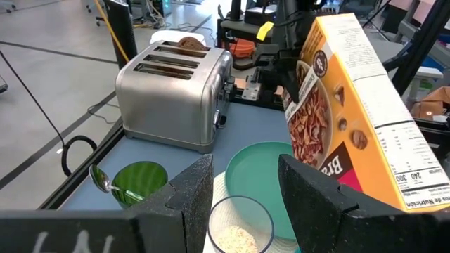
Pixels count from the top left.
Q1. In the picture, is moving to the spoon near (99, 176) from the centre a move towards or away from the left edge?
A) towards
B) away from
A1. A) towards

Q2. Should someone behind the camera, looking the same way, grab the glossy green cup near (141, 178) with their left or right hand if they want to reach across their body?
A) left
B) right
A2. B) right

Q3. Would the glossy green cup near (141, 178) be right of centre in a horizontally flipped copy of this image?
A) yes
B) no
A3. A) yes

